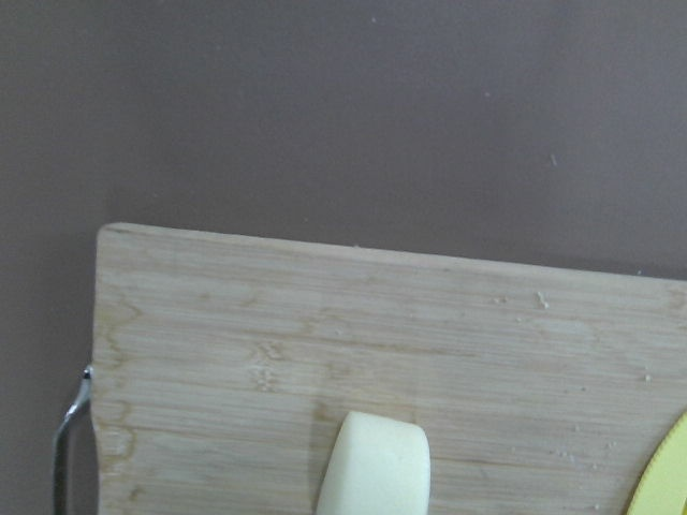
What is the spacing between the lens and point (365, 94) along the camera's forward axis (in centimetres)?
21.2

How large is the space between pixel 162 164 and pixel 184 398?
101 mm

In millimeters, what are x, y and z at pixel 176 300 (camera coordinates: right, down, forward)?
(-70, 19, 205)

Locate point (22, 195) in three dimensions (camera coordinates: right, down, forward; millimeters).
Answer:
(-141, -26, 216)

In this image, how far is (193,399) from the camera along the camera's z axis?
211 mm

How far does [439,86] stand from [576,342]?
0.409 ft

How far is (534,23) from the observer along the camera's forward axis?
0.687 ft

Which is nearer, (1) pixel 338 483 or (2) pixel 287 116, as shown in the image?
(1) pixel 338 483

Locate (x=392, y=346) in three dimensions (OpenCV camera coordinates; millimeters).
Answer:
(20, 38, 211)

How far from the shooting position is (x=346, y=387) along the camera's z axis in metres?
0.212

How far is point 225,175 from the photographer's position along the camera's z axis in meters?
0.215

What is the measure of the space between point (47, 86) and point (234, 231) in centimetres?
9.9

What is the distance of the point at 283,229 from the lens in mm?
218

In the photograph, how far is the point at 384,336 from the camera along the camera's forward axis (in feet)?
0.689

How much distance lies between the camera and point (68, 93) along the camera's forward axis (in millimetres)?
210

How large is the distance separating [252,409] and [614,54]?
21.7 cm

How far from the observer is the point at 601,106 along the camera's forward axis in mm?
214

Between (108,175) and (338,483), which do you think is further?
(108,175)

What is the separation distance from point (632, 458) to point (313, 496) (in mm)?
142
